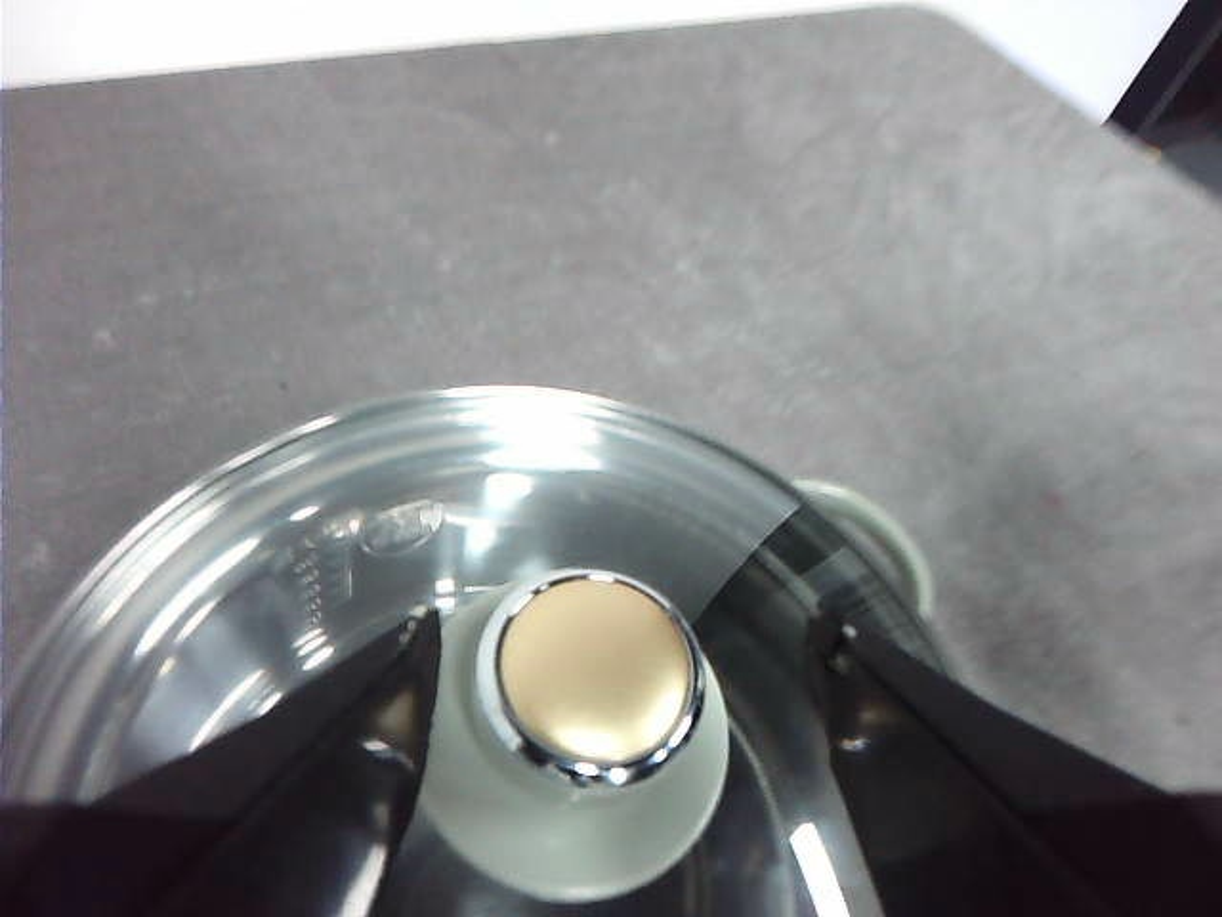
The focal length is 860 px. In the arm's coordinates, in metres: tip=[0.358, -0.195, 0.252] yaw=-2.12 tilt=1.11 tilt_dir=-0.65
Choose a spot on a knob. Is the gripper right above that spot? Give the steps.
Knob: pixel (596, 673)
Spot straight below the gripper: (585, 737)
Error right in the picture ≈ 0.001 m
Error up in the picture ≈ 0.012 m
Picture right, in the arm's axes = (cos(yaw), sin(yaw)) = (cos(-2.12), sin(-2.12)) = (-0.522, -0.853)
Picture up, in the arm's axes = (-sin(yaw), cos(yaw)) = (0.853, -0.522)
Move = error right · picture right + error up · picture up = 0.001 · (-0.522, -0.853) + 0.012 · (0.853, -0.522) = (0.010, -0.007) m
Goal = tip + move = (0.358, -0.195) + (0.010, -0.007) = (0.368, -0.202) m
Distance to move = √(0.010² + (-0.007)²) = 0.012 m
Lined up (within 0.02 m)? 0.012 < 0.02, so yes
